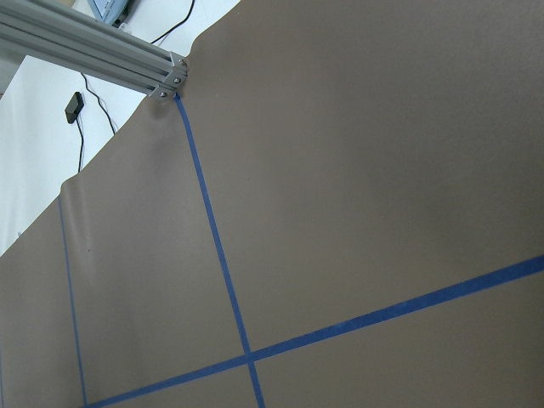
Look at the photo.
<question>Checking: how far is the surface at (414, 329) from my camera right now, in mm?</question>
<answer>326 mm.</answer>
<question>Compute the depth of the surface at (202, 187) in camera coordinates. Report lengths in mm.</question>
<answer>508 mm.</answer>
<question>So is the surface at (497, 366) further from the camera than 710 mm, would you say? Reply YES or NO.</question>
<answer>NO.</answer>
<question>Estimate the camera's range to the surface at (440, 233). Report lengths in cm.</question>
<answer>31.9 cm.</answer>
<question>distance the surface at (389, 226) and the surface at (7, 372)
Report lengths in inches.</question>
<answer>37.9 in.</answer>
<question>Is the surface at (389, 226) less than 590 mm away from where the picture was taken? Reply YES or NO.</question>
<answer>YES.</answer>
